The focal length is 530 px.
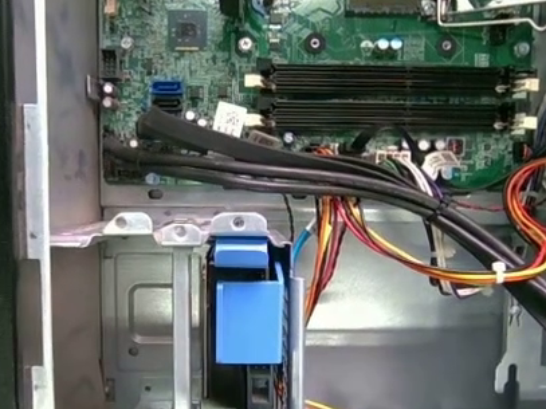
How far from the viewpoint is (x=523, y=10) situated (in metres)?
0.306

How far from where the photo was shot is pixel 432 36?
1.020 ft

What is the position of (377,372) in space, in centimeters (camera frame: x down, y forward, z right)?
(10.5, 32.9, 6.5)

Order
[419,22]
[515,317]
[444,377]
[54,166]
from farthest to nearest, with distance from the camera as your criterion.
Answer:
[444,377] → [419,22] → [515,317] → [54,166]

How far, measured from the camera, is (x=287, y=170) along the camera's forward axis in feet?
0.773

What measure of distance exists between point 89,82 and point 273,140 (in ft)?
0.337

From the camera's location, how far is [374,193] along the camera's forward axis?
0.248 m

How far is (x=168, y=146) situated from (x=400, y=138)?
128 mm

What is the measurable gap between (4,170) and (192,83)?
17.0 cm

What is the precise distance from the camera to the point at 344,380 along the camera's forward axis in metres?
0.327

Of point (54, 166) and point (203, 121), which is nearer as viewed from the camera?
point (54, 166)

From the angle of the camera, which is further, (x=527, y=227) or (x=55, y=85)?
(x=527, y=227)

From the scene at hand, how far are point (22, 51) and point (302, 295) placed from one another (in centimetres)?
11.3

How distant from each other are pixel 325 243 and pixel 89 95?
0.146m

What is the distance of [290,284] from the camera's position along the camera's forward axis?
0.583ft

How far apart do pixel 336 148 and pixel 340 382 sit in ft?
0.476

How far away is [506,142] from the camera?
0.316 metres

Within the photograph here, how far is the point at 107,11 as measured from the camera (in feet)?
0.970

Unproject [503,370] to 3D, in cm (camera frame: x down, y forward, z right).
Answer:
(8.6, 27.3, 11.9)

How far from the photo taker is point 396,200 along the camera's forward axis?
9.85 inches

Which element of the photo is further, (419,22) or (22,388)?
(419,22)

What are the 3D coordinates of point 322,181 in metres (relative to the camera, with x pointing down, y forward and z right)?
(-0.010, 0.240, 0.022)

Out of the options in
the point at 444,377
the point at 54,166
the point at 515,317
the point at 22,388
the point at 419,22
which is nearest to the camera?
the point at 22,388
